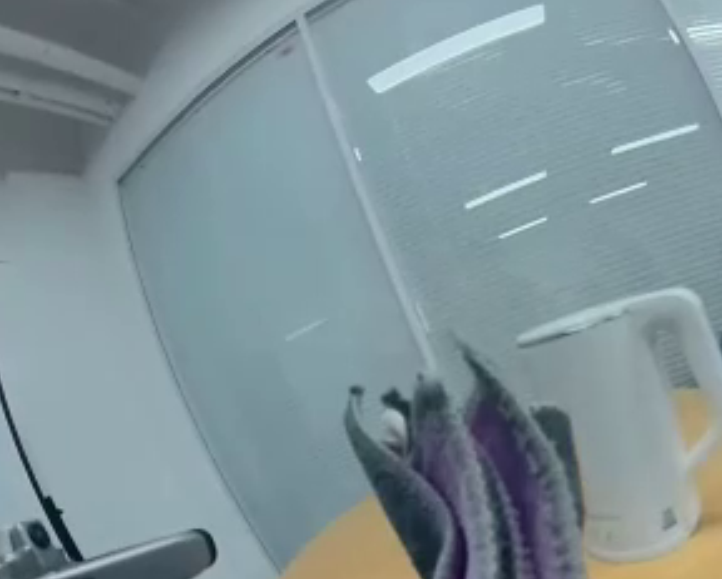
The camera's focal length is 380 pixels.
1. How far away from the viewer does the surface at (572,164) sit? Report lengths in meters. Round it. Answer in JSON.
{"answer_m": 1.01}
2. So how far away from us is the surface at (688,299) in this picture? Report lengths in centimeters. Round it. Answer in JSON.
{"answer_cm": 23}
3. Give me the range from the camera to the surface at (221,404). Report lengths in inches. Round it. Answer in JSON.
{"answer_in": 61}
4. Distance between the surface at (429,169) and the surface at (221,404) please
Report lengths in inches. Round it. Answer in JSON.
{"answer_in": 46}
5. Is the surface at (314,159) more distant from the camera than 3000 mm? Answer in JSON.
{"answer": false}
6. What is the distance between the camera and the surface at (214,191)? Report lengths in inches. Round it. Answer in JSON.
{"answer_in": 63}
